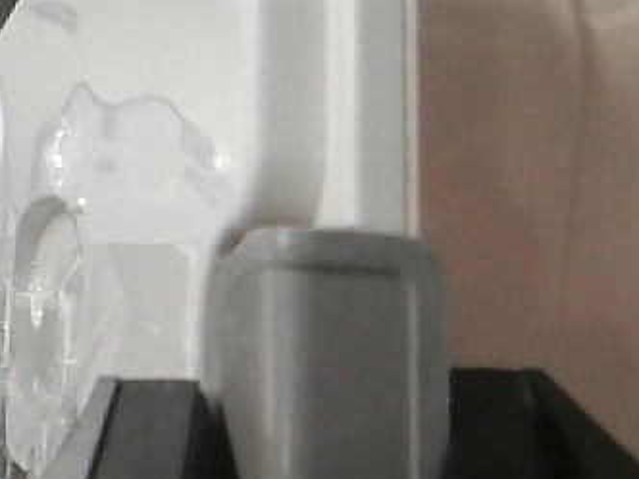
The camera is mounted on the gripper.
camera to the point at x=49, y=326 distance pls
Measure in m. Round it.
~0.18m

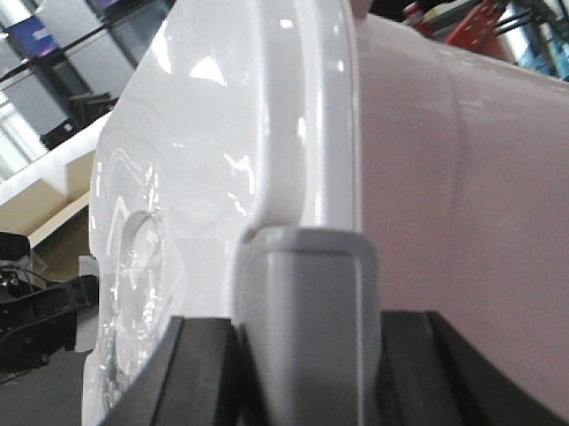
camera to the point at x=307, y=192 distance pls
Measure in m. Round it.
~0.12m

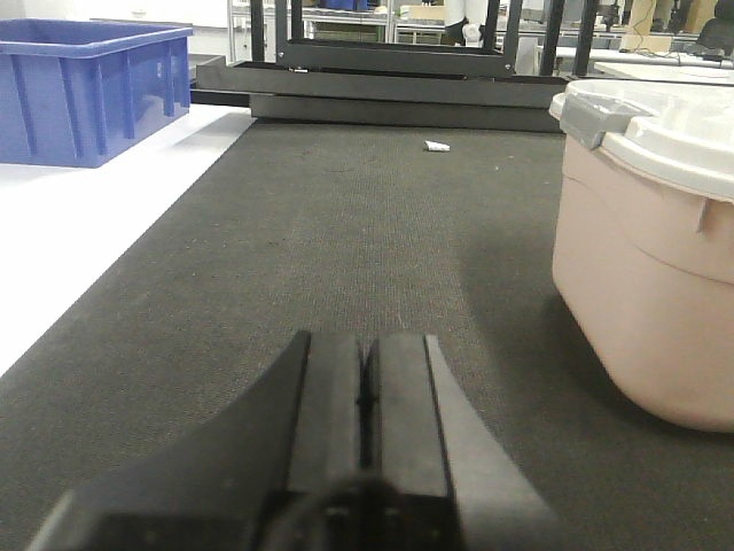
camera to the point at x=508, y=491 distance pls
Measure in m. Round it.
~0.07m

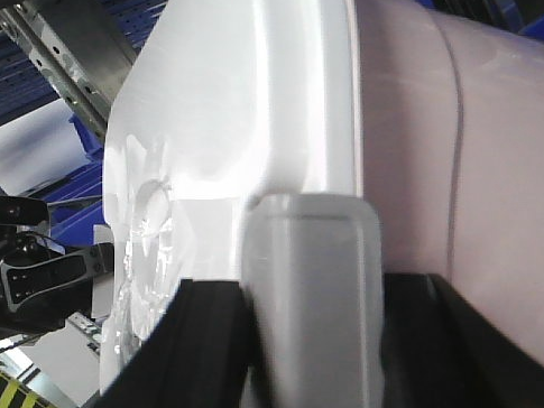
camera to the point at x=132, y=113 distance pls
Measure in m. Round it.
~0.23m

